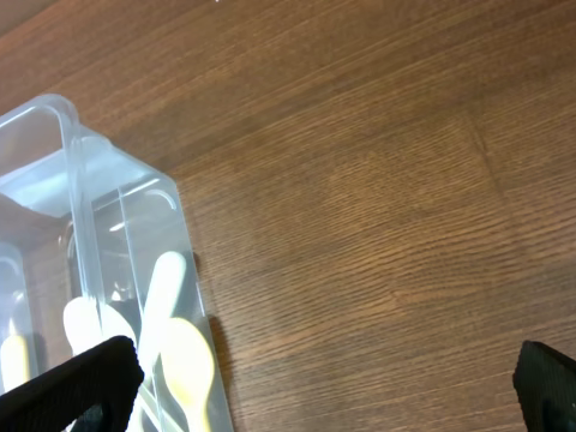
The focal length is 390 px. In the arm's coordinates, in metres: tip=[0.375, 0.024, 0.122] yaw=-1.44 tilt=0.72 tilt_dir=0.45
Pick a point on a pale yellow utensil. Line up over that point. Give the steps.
Pale yellow utensil: at (184, 348)
Going straight down, the gripper lands at: (389, 332)
Gap right in the picture: about -0.124 m
Gap up in the picture: about -0.012 m
Picture right, in the arm's axes = (cos(yaw), sin(yaw)) = (cos(-1.44), sin(-1.44)) = (0.130, -0.991)
Picture up, in the arm's axes = (-sin(yaw), cos(yaw)) = (0.991, 0.130)
Move = gap right * picture right + gap up * picture up = -0.124 * (0.130, -0.991) + (-0.012) * (0.991, 0.130) = (-0.028, 0.121) m
Goal = tip + move = (0.375, 0.024) + (-0.028, 0.121) = (0.347, 0.145) m
Distance to move = sqrt((-0.028)^2 + 0.121^2) = 0.124 m
Lined up before the move (within 0.02 m)? 0.124 >= 0.02, so no
